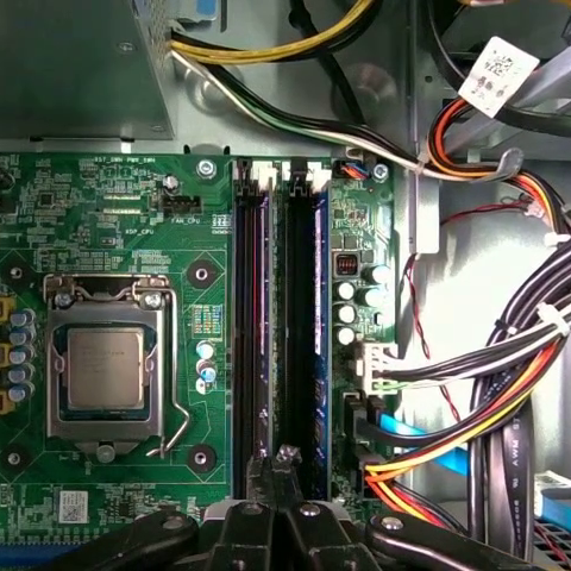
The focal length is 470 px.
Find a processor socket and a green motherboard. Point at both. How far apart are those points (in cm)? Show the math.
Processor socket: pixel (107, 370), depth ≈ 18.6 cm
Green motherboard: pixel (43, 202), depth ≈ 19.1 cm
Gap in the image plane ≈ 7.3 cm
Depth gap = 19.1 − 18.6 = 0.5 cm
Straight-line distance = √(gap in the image plane² + depth gap²) = √(7.3² + 0.5²) = 7.3 cm
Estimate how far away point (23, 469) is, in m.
0.189
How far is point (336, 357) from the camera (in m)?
0.191
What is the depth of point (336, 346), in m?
0.189
